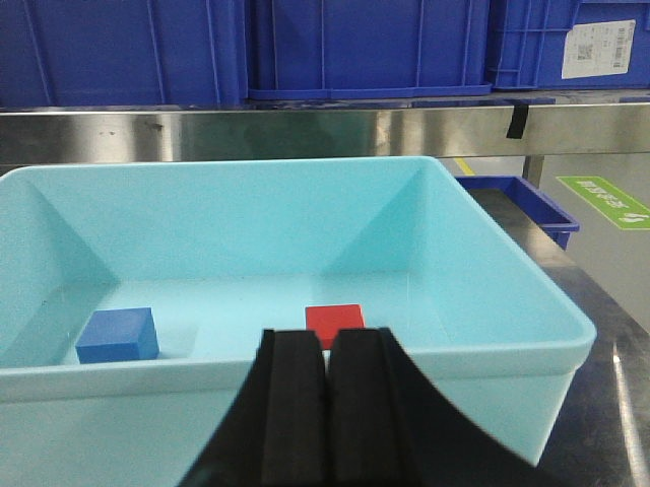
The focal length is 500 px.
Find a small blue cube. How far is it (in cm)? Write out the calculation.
Pixel: (116, 335)
Edges: (80, 337), (156, 332)
Size in the image = √((156 − 80)² + (337 − 332)²) = 76 px
Actual size ≈ 4.4 cm
Distance = focal length × actual size / size in the image = 500 × 4.4 / 76 = 28.9 cm
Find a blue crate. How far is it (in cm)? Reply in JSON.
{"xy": [315, 48], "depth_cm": 70.6}
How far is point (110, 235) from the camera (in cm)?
39.6
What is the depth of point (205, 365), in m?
0.18
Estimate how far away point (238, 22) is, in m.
0.61
